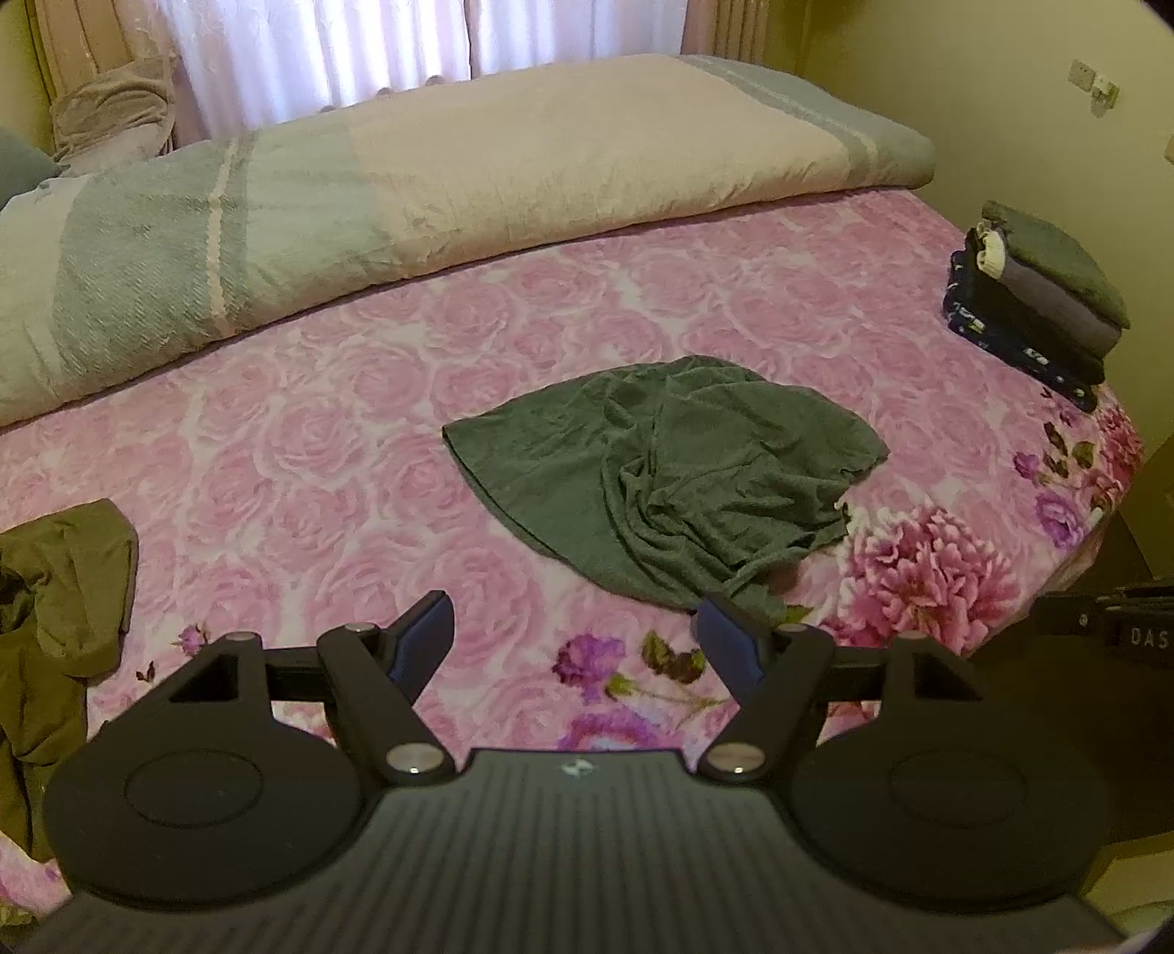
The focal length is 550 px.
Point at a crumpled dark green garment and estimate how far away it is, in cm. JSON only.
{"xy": [661, 470], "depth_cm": 48.3}
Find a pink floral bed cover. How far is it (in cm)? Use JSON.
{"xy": [331, 441], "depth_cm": 55.8}
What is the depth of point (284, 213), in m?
0.651
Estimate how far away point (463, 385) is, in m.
0.603
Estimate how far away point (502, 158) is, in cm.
73.1
